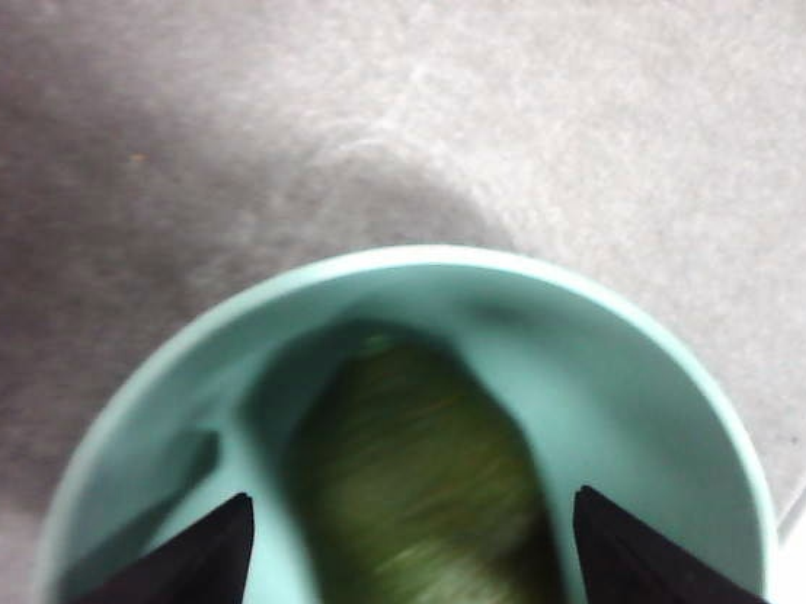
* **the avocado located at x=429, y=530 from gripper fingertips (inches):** 0.5
